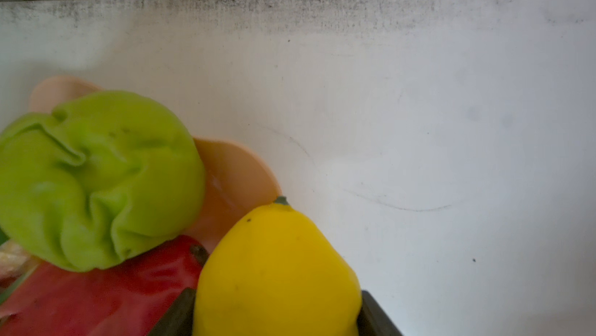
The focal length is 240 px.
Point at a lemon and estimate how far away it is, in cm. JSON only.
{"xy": [279, 299], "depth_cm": 6.9}
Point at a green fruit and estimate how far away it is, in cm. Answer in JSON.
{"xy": [95, 178], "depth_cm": 7.6}
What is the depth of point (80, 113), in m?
0.08
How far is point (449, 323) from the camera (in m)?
0.17
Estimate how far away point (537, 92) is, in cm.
16.5
